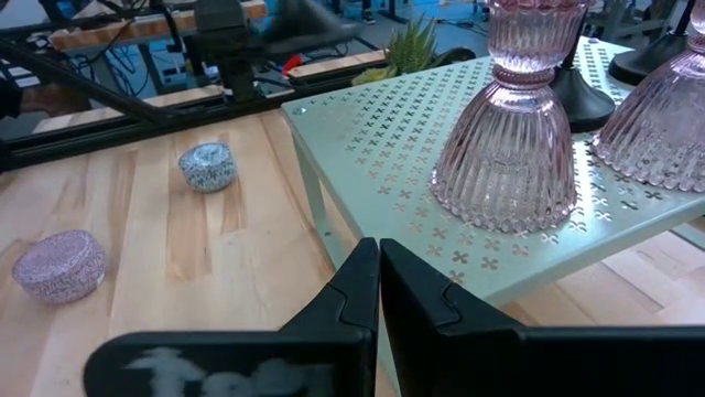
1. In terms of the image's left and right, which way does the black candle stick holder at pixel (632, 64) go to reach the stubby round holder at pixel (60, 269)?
Left.
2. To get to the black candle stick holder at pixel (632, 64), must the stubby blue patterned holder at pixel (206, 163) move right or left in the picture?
Right.
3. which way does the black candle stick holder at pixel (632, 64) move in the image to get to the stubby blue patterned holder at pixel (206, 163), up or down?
Down.
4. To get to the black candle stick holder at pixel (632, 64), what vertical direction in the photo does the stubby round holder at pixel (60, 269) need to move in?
Up.
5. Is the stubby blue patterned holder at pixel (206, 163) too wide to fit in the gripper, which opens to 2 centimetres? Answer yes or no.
Yes.
